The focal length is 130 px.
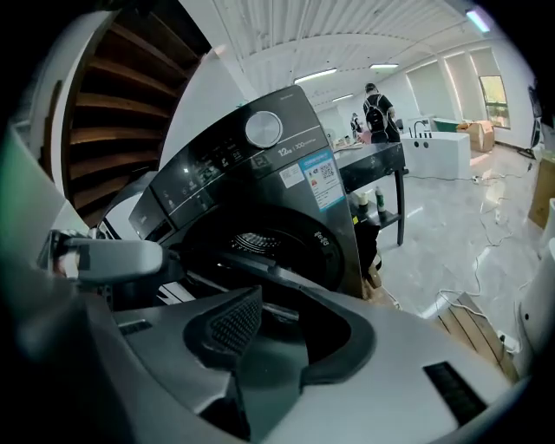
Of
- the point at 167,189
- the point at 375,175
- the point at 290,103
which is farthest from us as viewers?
the point at 375,175

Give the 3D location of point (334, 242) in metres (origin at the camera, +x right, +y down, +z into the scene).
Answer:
(0.138, 0.048, 0.315)

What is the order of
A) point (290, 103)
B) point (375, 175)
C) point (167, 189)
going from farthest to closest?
point (375, 175)
point (167, 189)
point (290, 103)

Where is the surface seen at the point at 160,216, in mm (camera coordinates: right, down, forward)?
(-296, -18, 260)

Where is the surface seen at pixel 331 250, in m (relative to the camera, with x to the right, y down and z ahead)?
(0.137, 0.071, 0.328)

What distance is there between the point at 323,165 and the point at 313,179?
3.4 cm

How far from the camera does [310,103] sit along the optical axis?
188 mm

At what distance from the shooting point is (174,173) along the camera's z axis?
0.722 ft

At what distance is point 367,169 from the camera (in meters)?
0.600

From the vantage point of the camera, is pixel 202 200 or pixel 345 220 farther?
pixel 345 220

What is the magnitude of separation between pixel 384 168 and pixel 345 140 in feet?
20.633

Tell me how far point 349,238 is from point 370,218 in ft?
2.658

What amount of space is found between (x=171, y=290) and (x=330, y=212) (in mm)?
850

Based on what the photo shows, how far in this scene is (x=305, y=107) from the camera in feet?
0.620

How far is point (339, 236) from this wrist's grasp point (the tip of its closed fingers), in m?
0.253

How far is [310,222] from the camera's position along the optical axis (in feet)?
0.932

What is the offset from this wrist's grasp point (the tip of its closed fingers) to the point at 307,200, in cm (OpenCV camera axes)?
(6.2, -9.8, 15.1)

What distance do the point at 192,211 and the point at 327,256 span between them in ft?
1.149

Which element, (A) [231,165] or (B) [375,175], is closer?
(A) [231,165]

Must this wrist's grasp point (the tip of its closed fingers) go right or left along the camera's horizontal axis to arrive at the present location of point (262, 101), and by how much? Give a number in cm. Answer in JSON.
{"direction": "left", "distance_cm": 2.4}

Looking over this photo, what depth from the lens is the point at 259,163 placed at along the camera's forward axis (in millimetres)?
224

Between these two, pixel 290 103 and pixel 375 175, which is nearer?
pixel 290 103

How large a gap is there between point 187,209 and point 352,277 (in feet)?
1.683

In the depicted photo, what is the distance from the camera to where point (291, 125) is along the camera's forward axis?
201mm

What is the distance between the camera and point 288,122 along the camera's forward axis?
198 millimetres

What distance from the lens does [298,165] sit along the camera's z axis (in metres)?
0.229

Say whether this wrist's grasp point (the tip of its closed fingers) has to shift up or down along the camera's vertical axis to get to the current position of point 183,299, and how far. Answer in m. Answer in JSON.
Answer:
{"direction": "down", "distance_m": 0.380}
